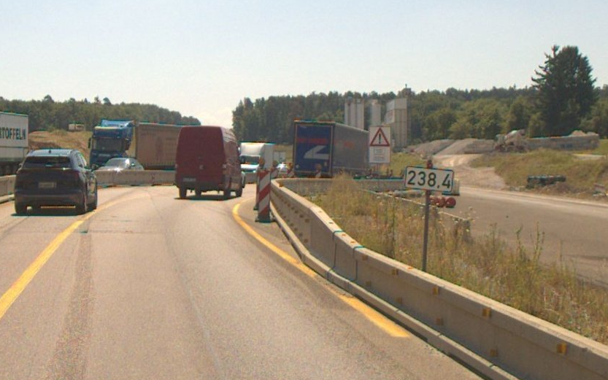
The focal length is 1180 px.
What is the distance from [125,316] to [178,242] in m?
9.35

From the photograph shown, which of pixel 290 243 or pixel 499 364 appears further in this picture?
pixel 290 243

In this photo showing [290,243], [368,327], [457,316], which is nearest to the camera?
[457,316]

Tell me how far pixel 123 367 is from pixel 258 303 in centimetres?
402

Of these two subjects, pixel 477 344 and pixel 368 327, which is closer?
pixel 477 344

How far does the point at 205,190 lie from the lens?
44804 millimetres

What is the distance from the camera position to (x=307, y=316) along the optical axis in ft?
37.6

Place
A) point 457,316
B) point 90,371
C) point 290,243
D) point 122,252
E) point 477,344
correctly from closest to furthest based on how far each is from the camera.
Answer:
point 90,371, point 477,344, point 457,316, point 122,252, point 290,243

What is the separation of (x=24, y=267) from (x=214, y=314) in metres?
5.20

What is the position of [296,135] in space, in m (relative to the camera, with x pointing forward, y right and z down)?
(74.06, -0.49, -3.24)

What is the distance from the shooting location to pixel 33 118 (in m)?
62.6

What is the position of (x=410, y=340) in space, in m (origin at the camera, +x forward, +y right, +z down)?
(10.23, 0.89, 1.21)

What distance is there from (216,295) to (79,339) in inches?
131

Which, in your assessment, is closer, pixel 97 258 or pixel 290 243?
pixel 97 258

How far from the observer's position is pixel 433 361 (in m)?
9.17

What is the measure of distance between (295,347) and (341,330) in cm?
112

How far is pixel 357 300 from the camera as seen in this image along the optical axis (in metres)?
12.9

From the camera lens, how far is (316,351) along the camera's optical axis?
931 cm

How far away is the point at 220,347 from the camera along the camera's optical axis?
9.34 meters

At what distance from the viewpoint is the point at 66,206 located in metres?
28.8

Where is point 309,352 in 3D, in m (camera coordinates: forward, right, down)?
(9.28, 0.03, 1.20)

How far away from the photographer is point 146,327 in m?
10.4

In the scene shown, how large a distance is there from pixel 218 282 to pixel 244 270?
171cm
